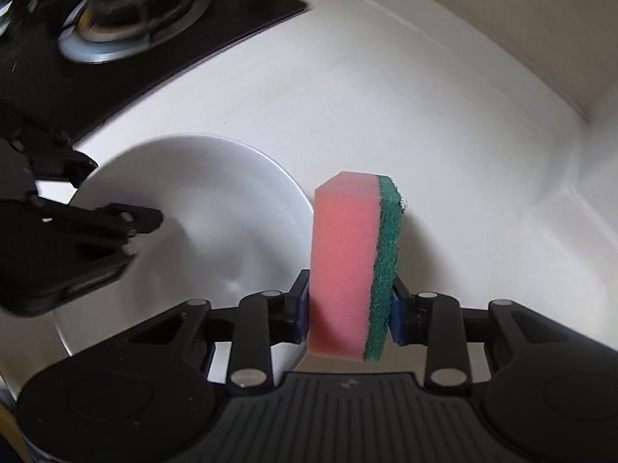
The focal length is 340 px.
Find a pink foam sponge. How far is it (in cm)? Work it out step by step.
Pixel: (359, 210)
Edges: (311, 262), (395, 269)
Size in the image = sqrt((395 - 311)**2 + (269 - 262)**2) = 84 px
Actual size ~ 2.8 cm
Distance = focal length * actual size / size in the image = 340 * 2.8 / 84 = 11.3 cm
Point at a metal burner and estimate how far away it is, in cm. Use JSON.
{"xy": [143, 6], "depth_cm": 27.7}
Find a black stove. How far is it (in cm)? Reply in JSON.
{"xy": [117, 23], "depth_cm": 27.8}
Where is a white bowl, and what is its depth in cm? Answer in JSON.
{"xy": [234, 235], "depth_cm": 21.9}
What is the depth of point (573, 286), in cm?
28.9
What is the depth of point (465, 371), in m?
0.06
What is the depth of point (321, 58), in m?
0.34
